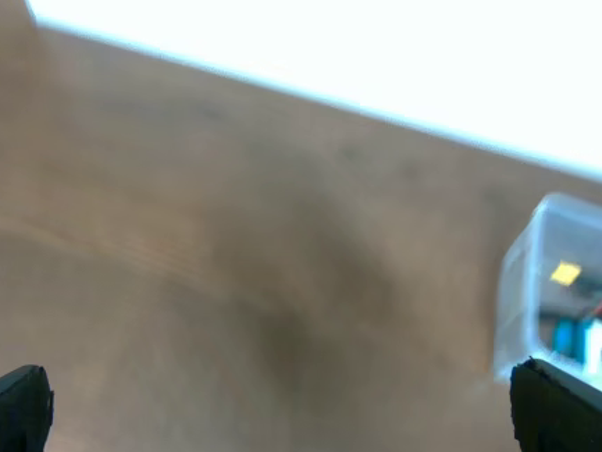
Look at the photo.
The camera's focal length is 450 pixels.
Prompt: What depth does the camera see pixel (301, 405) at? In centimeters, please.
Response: About 44.3 cm

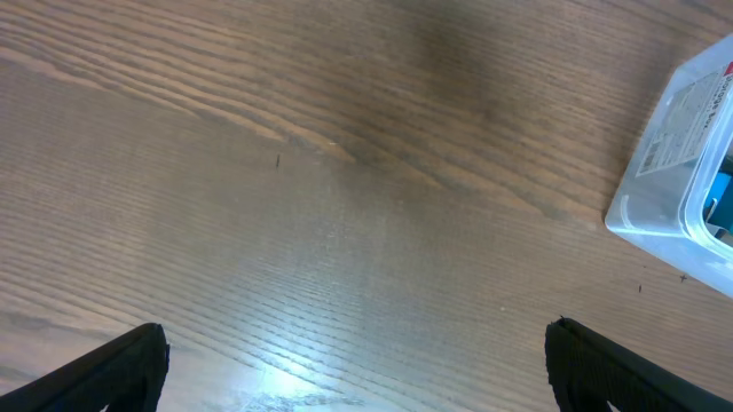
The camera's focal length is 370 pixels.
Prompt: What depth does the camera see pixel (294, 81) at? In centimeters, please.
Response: About 31.2 cm

